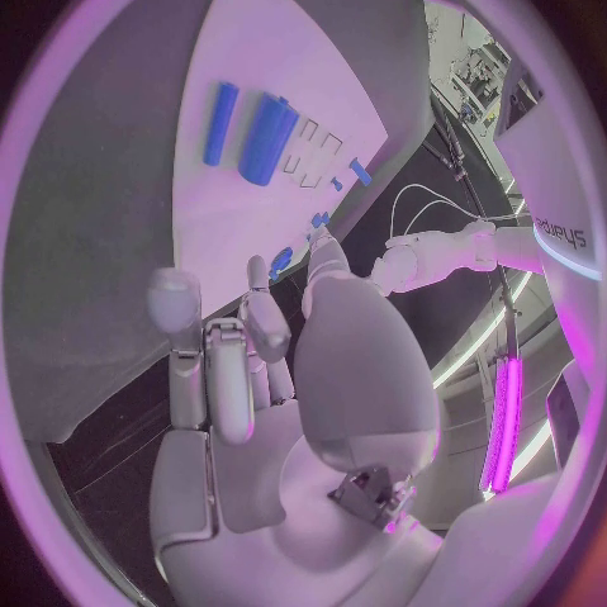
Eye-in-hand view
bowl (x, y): Not visible.
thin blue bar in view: 1.
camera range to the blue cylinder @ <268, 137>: 10.7 centimeters.
